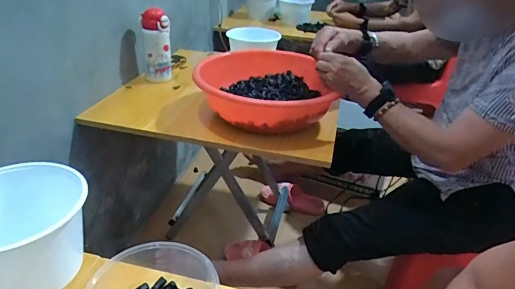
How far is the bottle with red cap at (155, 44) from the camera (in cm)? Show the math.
Edge pixels: (154, 7), (157, 82)
Real span: about 20.0 cm
Span in pixels = sqrt((157 - 154)^2 + (82 - 7)^2) = 75 px
Focal length: about 380 px
Depth = focal length * real span / span in pixels = 380 * 20.0 / 75 = 101.3 cm
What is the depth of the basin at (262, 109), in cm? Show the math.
Edge pixels: (205, 96), (339, 96)
Real span: about 31.0 cm
Span in pixels = 339 - 205 = 134 px
Depth = focal length * real span / span in pixels = 380 * 31.0 / 134 = 87.9 cm
